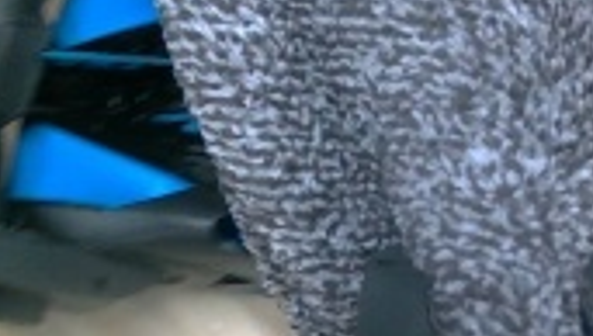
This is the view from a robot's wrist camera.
depth of the grey knitted cloth at pixel (508, 157)
In centimeters, please. Round it. Answer in a sentence. -> It's 9 centimeters away.
If I drew a straight line from point (195, 25) to the grey knitted cloth at pixel (508, 157), how long would it be, in centimeters? Round it. Tell me briefly. -> Best guess: 4 centimeters.
At what distance from the camera does point (341, 206) appear, in centimeters? Round it. Answer in a sentence. -> Its depth is about 10 centimeters.
Does point (483, 289) sit beyond the 4 centimeters mark from the camera? -> Yes.
Measure point (202, 147) to point (12, 289), straight line. In centimeters, please. Round it. Tell me briefly. -> Best guess: 4 centimeters.
Point (195, 25) is how far from the camera, in centimeters? Round it. Answer in a sentence. -> It's 10 centimeters away.
nearer the camera? point (202, 147) or point (365, 174)
Answer in a sentence. -> Point (365, 174) is in front.
